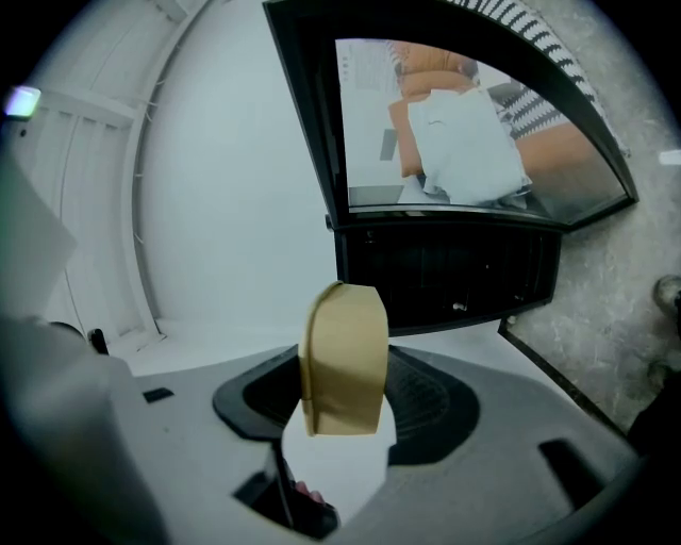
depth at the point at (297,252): 78.6 centimetres
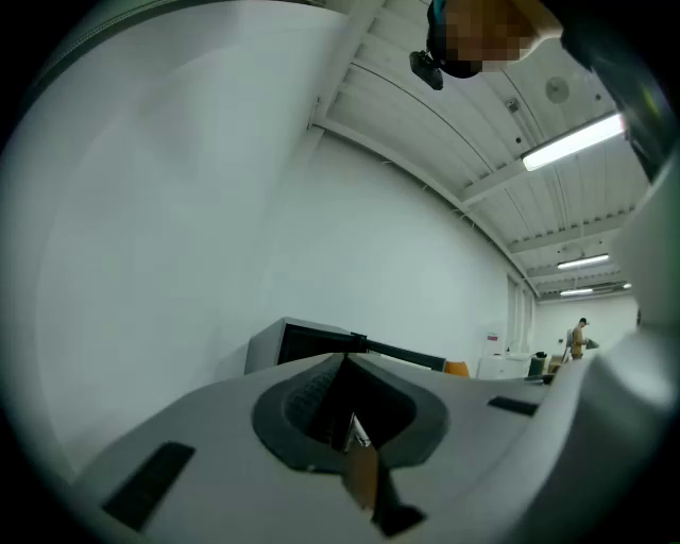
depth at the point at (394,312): 127.2 centimetres
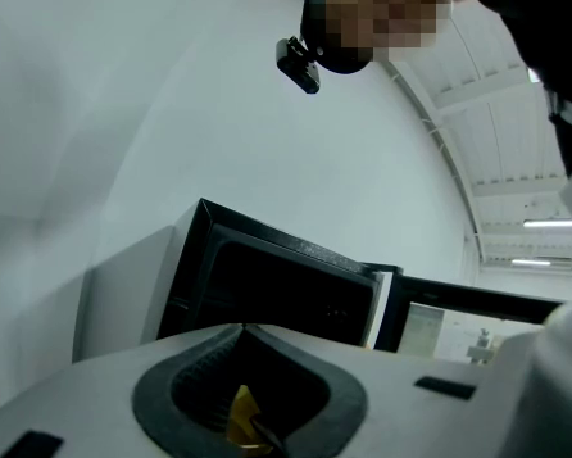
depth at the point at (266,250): 23.1 centimetres
